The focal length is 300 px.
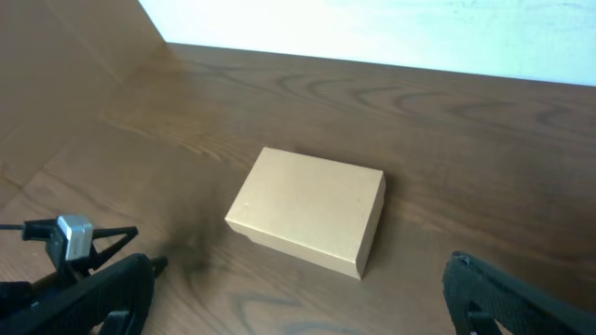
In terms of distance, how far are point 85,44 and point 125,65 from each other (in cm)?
12.3

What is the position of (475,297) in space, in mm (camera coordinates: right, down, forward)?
(47, 34, 78)

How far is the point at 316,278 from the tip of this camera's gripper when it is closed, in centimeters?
39.1

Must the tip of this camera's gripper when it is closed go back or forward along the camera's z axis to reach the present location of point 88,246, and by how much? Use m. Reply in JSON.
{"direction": "forward", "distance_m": 0.257}

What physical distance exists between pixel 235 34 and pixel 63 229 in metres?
0.676

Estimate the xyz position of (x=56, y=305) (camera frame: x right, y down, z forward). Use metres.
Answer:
(-0.050, 0.029, 0.063)

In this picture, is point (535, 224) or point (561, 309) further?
point (535, 224)

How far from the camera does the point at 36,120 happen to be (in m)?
0.774

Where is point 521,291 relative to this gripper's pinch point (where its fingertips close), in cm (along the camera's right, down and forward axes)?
(5.1, -0.7, -2.7)

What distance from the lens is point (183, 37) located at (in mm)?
960

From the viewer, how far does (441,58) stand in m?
0.611

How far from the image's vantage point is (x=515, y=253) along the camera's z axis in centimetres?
41.1

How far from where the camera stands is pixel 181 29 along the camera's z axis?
934 mm

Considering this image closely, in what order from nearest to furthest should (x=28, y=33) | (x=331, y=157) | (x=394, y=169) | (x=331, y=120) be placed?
(x=394, y=169) → (x=331, y=157) → (x=331, y=120) → (x=28, y=33)

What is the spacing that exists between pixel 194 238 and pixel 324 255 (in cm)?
28.2

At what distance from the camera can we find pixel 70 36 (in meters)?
0.786

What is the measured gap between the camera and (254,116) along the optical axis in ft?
2.284

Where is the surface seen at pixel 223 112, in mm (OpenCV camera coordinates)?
(-175, -132, 735)

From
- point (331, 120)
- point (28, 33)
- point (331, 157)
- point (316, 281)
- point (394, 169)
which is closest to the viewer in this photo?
point (316, 281)

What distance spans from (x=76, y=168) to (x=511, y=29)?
98.8 cm

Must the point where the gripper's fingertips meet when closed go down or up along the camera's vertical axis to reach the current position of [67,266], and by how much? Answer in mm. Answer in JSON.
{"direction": "down", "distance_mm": 85}

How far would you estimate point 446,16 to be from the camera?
545 millimetres

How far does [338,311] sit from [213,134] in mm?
463

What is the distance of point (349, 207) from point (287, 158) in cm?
13.0

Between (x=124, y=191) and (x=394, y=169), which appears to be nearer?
(x=394, y=169)

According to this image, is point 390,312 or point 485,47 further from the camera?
point 485,47

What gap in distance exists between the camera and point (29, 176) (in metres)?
0.789
